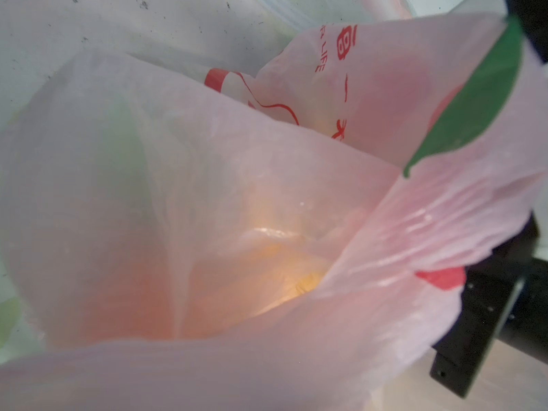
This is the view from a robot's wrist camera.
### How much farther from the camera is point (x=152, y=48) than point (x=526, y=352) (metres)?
0.071 m

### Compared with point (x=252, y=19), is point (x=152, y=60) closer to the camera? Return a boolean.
True

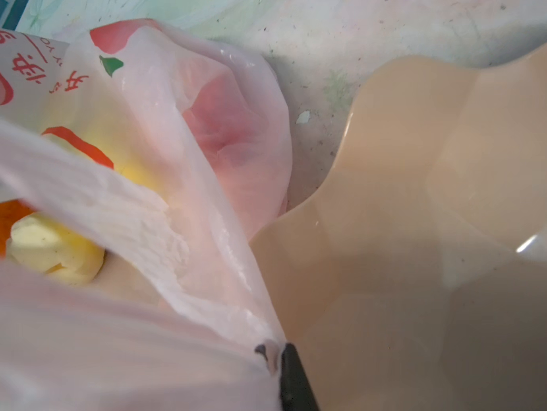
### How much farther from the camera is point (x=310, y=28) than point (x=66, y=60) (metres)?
0.046 m

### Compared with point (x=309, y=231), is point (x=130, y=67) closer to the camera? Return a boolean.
False

